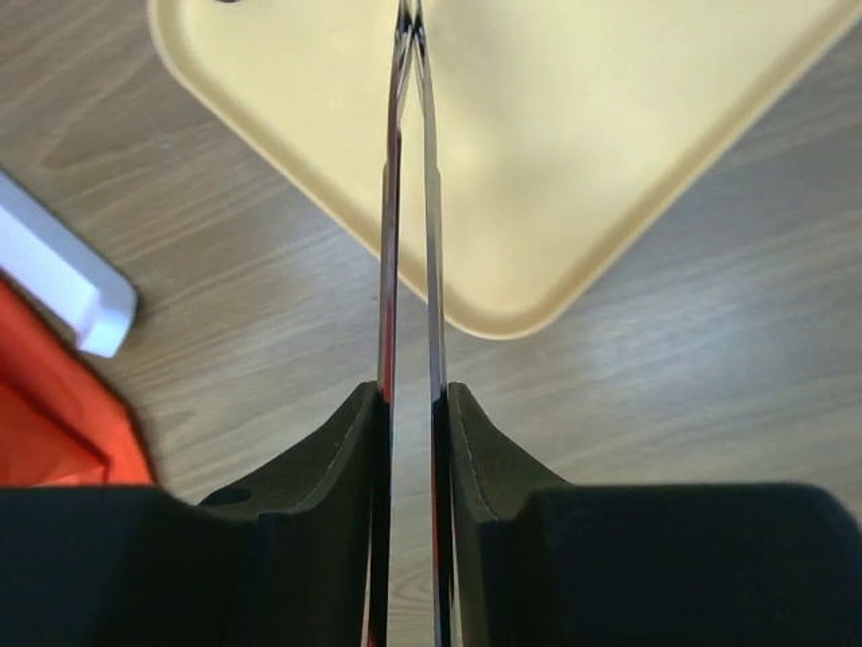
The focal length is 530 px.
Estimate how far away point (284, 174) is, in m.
0.23
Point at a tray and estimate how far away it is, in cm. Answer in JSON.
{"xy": [579, 135], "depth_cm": 21.4}
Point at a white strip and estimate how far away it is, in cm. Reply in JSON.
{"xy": [61, 276], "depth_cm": 25.6}
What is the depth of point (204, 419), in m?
0.29
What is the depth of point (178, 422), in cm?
28.9
